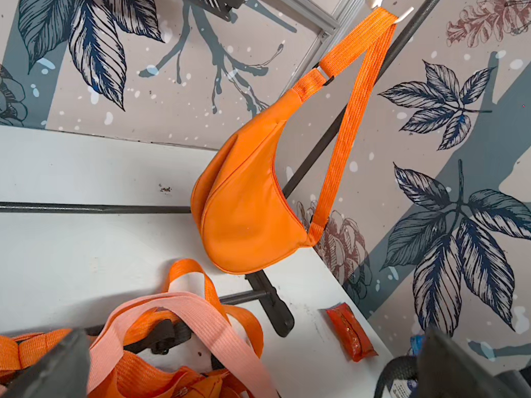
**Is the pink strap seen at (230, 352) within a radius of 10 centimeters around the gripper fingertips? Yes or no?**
no

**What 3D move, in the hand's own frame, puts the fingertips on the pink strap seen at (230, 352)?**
2.5 centimeters left / 30.1 centimeters down / 20.2 centimeters forward

